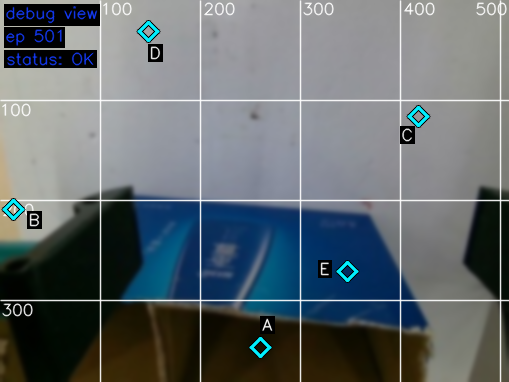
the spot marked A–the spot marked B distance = 28 cm
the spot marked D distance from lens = 30 cm
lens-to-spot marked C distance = 30 cm
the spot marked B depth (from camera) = 36 cm
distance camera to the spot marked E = 23 cm
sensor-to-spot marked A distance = 29 cm
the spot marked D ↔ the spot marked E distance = 25 cm
